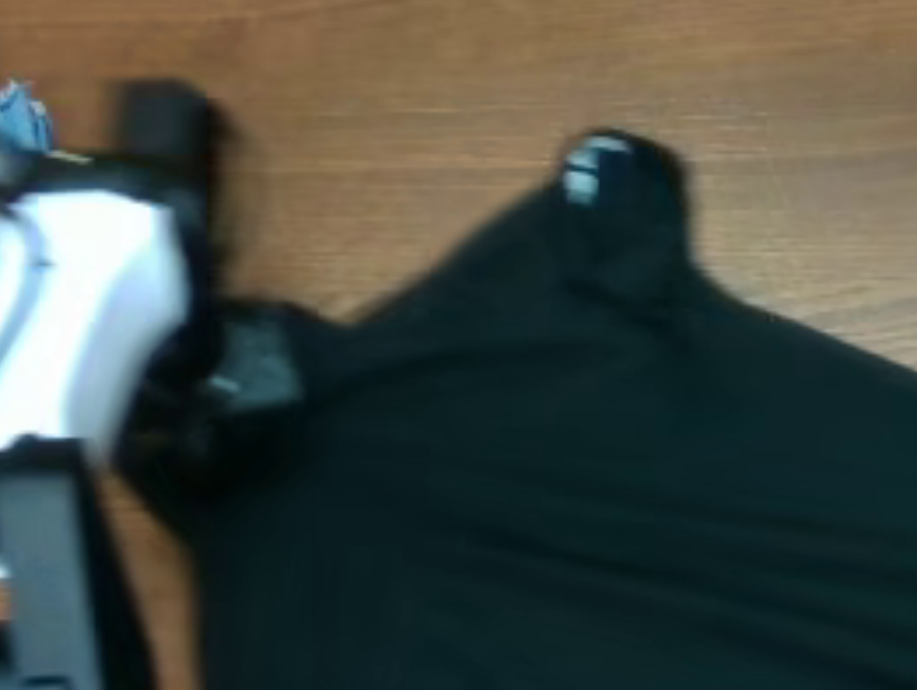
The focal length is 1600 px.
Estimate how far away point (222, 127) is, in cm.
79.1
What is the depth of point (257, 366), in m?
0.850
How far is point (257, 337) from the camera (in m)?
0.856
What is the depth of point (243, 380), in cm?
84.3
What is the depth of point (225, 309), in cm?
77.7
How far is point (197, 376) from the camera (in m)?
0.799
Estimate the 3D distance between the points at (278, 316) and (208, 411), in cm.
6.5
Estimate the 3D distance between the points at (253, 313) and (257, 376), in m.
0.037
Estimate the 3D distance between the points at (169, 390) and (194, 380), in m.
0.019
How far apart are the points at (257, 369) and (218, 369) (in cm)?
4.4
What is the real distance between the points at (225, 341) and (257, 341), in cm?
6.0
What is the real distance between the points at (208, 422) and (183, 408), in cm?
1.6
